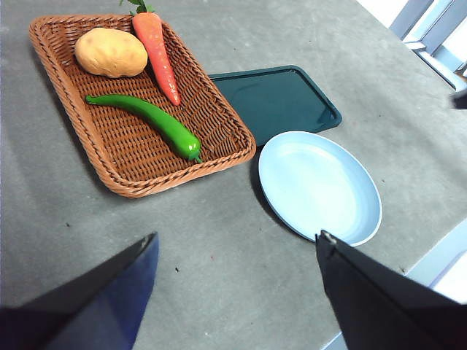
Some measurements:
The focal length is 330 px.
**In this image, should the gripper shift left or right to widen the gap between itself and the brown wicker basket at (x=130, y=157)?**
Right

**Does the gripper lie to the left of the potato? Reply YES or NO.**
NO

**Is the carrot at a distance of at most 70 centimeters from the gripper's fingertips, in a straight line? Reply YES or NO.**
YES

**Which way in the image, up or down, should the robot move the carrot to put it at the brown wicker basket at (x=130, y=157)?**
Down

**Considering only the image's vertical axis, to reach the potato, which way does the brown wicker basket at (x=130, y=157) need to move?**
Up

